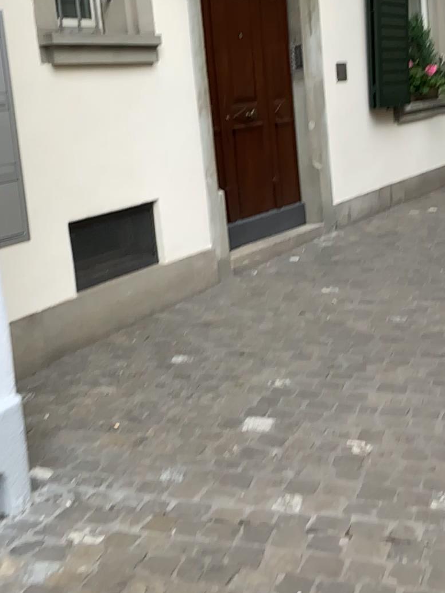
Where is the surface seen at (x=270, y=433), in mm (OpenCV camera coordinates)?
(171, 489, 3402)

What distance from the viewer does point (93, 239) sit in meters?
4.75

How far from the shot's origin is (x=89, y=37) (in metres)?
4.53

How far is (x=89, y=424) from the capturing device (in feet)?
11.8

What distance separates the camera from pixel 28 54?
407cm

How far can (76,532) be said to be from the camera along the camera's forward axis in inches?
109

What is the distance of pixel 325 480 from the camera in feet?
9.86

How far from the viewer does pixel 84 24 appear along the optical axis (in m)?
4.56

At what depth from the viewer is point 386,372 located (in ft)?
13.0

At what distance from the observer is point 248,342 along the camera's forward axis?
447cm

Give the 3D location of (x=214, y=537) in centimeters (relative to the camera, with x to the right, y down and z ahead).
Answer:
(-2, 67, 269)
